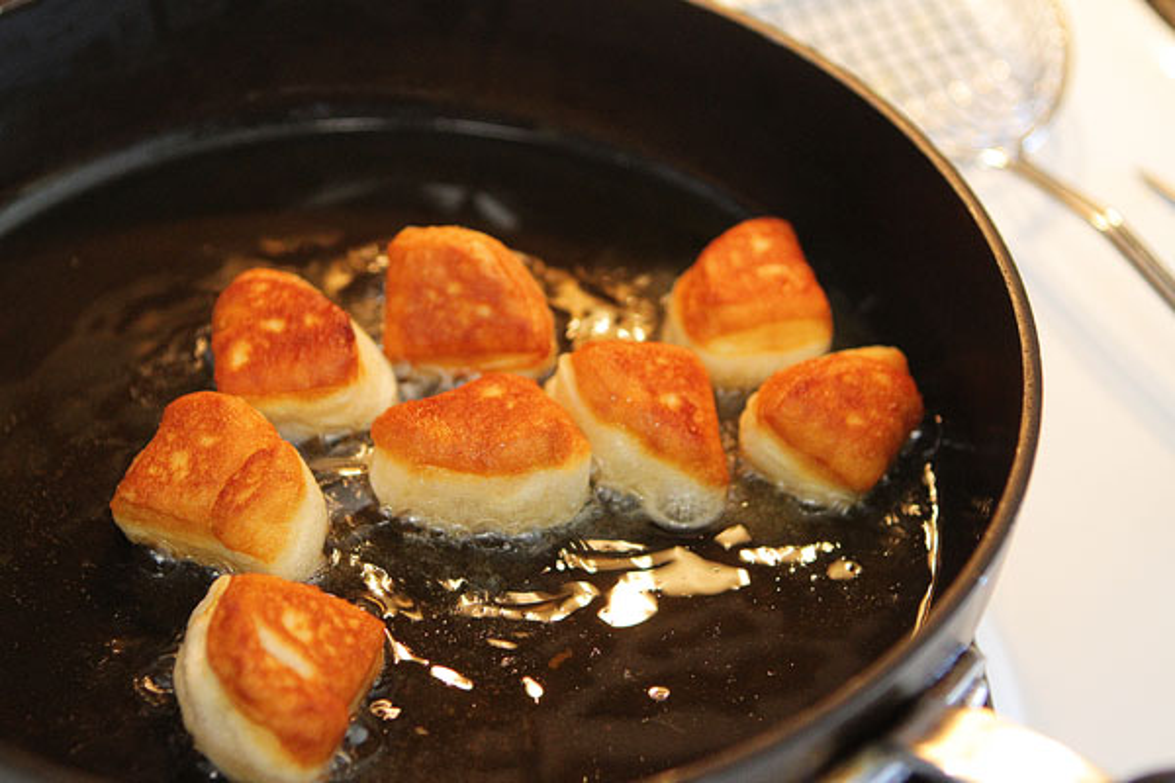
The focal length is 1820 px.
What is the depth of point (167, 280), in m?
0.409
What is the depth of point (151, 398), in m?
0.382
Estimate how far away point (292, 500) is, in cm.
34.3
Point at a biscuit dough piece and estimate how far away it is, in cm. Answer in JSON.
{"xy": [482, 459], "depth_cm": 35.1}
